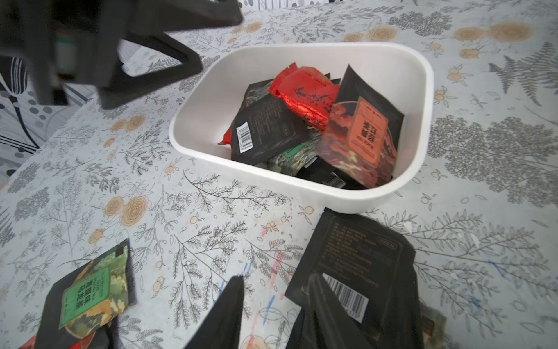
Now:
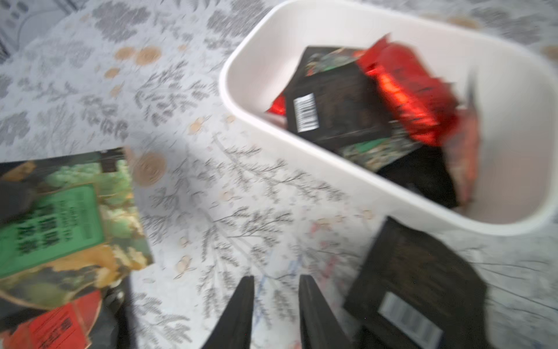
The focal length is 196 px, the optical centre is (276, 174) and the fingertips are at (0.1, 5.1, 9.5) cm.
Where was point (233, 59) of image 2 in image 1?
[179, 112]
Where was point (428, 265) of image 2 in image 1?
[358, 243]
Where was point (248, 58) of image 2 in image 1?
[195, 107]
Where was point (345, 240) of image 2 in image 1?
[290, 236]
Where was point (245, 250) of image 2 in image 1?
[207, 262]
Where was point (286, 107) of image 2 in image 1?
[231, 136]
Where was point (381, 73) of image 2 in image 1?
[285, 94]
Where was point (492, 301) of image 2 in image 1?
[425, 265]
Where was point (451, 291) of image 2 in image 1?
[378, 262]
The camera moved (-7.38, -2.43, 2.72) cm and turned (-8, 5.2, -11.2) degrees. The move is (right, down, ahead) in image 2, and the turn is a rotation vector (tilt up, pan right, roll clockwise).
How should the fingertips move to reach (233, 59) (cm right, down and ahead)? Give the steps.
Same point in image 1: (179, 112)
Lens distortion: small
With the camera's turn undone = (179, 112) rotated by (8, -5.2, 11.2) degrees = (167, 54)
Disparity in x = 167 - 233 = -66 px
Pixels from centre = 167 - 276 = -109 px
Depth = (focal length * move right - pixels from centre * move ahead) / disparity = (196 * (-7.38) - (-109) * 2.72) / (-66) = (-1446.48 - (-296.48)) / (-66) = -1150 / (-66) = 17.4 cm
Right of the camera: about -3.8 cm
Down from the camera: about -9.6 cm
Offset = (right, down, depth) - fingertips = (-3.8, -9.6, 17.4) - (0.1, 5.1, 9.5) = (-3.9, -14.7, 7.9) cm
Between the fingers? no
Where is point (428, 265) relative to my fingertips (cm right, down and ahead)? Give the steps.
Same point in image 1: (358, 243)
Lens distortion: small
With the camera's turn undone = (358, 243) rotated by (8, -5.2, 11.2) degrees = (324, 224)
Disparity in x = 324 - 428 = -104 px
Pixels from centre = 324 - 276 = 48 px
Depth = (focal length * move right - pixels from centre * move ahead) / disparity = (196 * (-7.38) - 48 * 2.72) / (-104) = (-1446.48 - 130.56) / (-104) = -1577.04 / (-104) = 15.2 cm
Right of the camera: about 11.8 cm
Down from the camera: about 6.6 cm
Offset = (right, down, depth) - fingertips = (11.8, 6.6, 15.2) - (0.1, 5.1, 9.5) = (11.7, 1.5, 5.7) cm
Between the fingers? no
